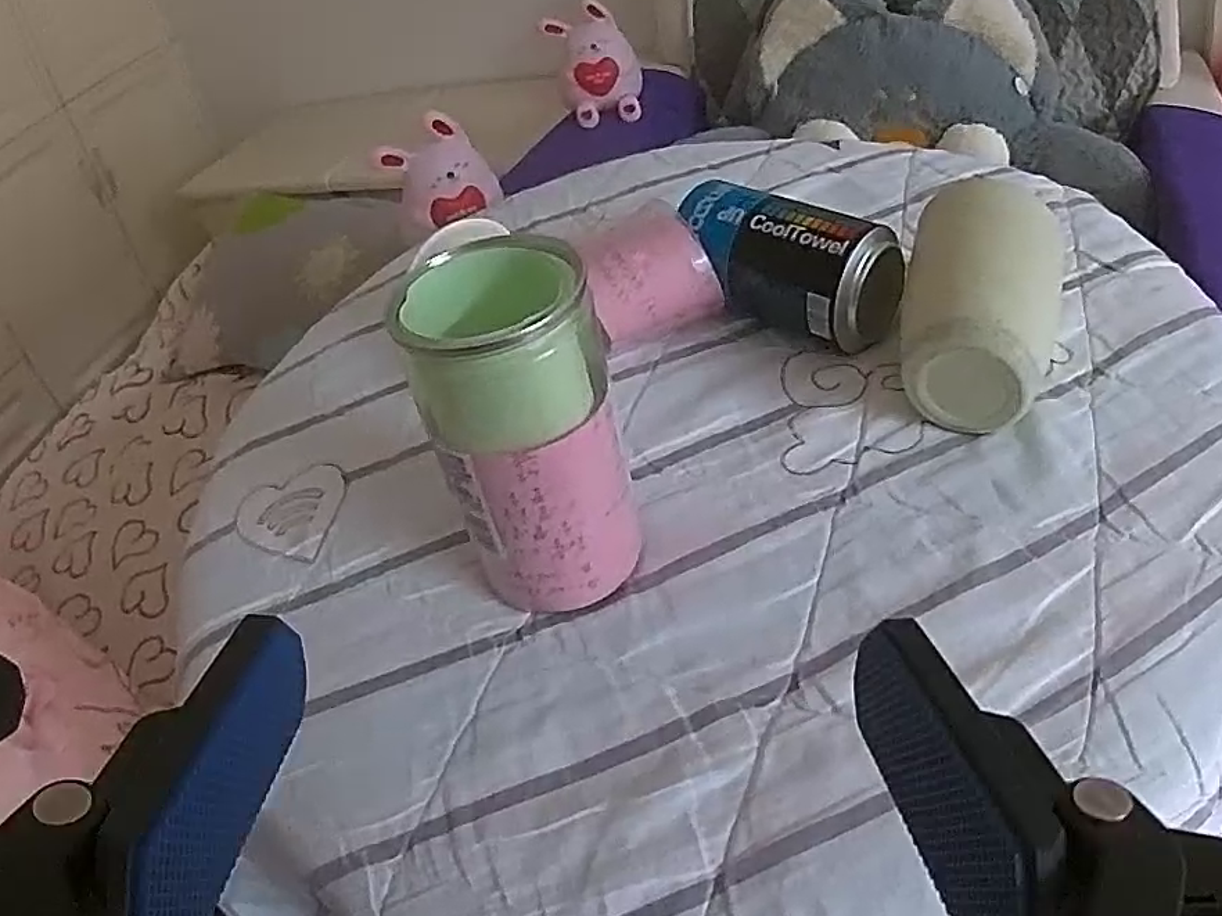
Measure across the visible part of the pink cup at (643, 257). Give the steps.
Real span ≈ 6.3 cm
Edges: (629, 217), (669, 332)
Apparent span = √((669 - 629)² + (332 - 217)²) = 122 px
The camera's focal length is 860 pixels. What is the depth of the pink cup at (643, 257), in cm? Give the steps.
Depth = focal length × real span / apparent span = 860 × 6.3 / 122 = 44.4 cm
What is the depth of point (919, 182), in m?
0.519
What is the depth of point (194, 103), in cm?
200.4
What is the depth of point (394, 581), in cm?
36.2
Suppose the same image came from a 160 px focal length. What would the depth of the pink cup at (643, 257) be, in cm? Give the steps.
Depth = focal length × real span / apparent span = 160 × 6.3 / 122 = 8.3 cm
